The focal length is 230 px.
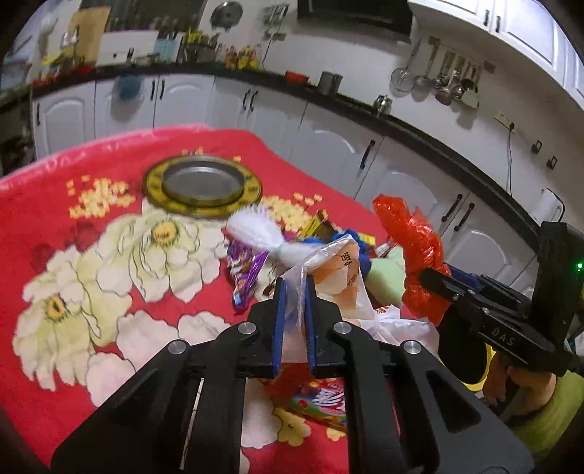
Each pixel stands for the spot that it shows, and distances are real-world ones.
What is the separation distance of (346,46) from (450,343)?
5.597 ft

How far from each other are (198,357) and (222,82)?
63.50 inches

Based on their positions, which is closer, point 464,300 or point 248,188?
point 464,300

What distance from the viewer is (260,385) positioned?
0.499 feet

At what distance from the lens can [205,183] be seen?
34.6 cm

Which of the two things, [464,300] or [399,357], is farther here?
[464,300]

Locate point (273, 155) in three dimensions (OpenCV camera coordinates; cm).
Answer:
(-4.4, -18.3, 51.2)

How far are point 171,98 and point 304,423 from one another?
1.60 metres

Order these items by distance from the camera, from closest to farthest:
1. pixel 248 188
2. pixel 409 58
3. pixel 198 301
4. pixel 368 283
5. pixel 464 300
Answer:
pixel 464 300 < pixel 198 301 < pixel 368 283 < pixel 248 188 < pixel 409 58

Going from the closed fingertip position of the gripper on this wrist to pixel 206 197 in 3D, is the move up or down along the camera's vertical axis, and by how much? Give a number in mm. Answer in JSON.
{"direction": "up", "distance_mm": 83}

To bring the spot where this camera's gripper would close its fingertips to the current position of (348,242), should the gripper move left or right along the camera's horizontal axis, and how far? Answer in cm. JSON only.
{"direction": "right", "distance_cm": 3.3}

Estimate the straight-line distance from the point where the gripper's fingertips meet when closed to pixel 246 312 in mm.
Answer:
90

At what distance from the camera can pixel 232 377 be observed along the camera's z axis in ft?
0.17

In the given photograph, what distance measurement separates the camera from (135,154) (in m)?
0.35

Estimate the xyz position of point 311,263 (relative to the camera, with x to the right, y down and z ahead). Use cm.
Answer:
(1.0, 1.6, 11.8)

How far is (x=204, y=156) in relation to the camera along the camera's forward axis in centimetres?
38.7

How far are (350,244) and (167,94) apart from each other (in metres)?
1.52

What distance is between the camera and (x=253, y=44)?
60.05 inches

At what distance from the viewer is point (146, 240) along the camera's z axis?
21.2cm

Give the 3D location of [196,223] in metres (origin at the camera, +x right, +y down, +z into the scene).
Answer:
(-0.119, -0.011, 0.264)

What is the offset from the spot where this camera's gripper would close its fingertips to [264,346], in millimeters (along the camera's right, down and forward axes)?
(-9, 5, -61)

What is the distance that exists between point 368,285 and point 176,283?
223 mm

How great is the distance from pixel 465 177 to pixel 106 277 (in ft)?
3.05

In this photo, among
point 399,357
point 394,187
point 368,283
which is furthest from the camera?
point 394,187

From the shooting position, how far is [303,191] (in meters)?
0.42

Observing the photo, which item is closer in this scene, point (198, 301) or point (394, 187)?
point (198, 301)

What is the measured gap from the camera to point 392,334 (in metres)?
0.14
